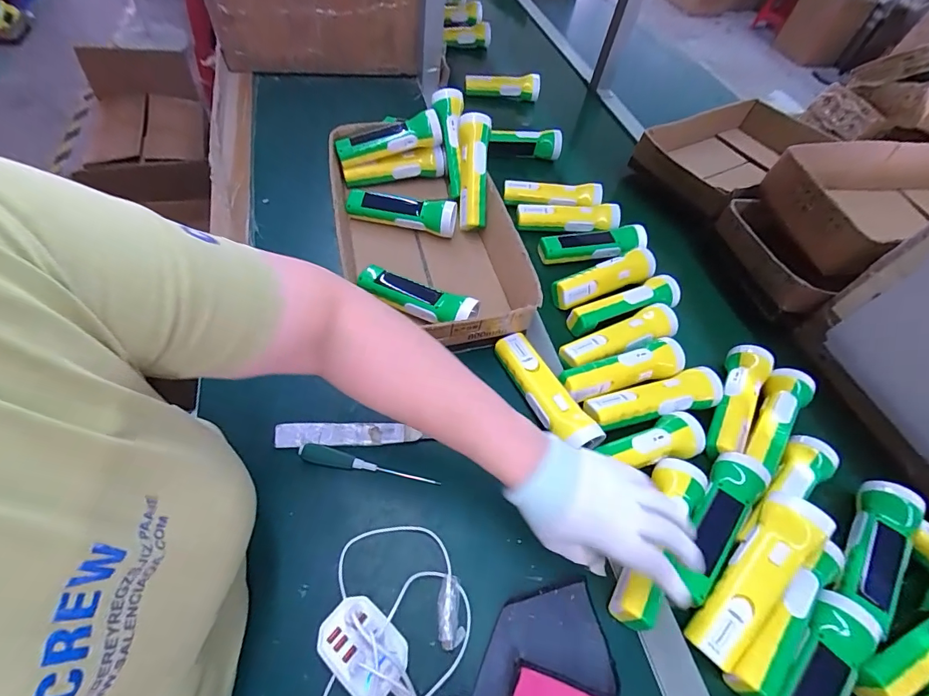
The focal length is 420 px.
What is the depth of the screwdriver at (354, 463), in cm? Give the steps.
Opposite edges: (298, 450), (439, 482)
Real size across the line of sight: about 15.3 cm
Size in the image = sqrt((439 - 298)^2 + (482 - 450)^2) = 145 px
Depth = focal length * real size / size in the image = 420 * 15.3 / 145 = 44.3 cm
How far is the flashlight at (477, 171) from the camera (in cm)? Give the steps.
Opposite edges: (475, 111), (475, 230)
Real size across the line of sight: about 18.2 cm
Size in the image = 230 - 111 = 119 px
Depth = focal length * real size / size in the image = 420 * 18.2 / 119 = 64.2 cm
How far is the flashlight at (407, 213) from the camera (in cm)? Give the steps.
Opposite edges: (345, 206), (457, 220)
Real size across the line of sight: about 17.5 cm
Size in the image = sqrt((457 - 345)^2 + (220 - 206)^2) = 113 px
Depth = focal length * real size / size in the image = 420 * 17.5 / 113 = 65.0 cm
